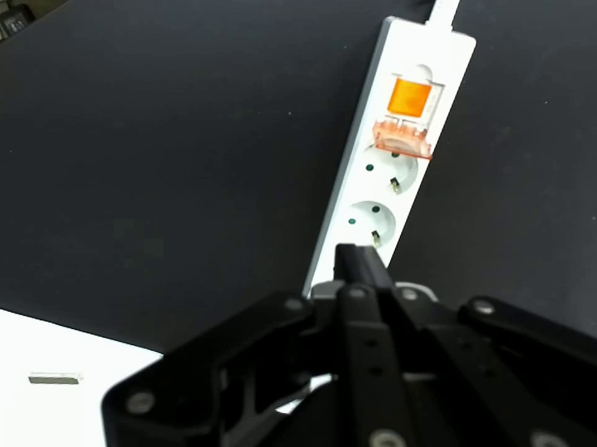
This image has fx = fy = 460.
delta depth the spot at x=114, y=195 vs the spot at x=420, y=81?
0.083 m

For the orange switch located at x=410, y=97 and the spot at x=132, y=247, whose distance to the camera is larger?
the spot at x=132, y=247

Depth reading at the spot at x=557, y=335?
0.111 m

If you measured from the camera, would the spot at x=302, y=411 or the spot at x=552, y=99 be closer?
the spot at x=302, y=411

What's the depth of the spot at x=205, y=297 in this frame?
0.398 m

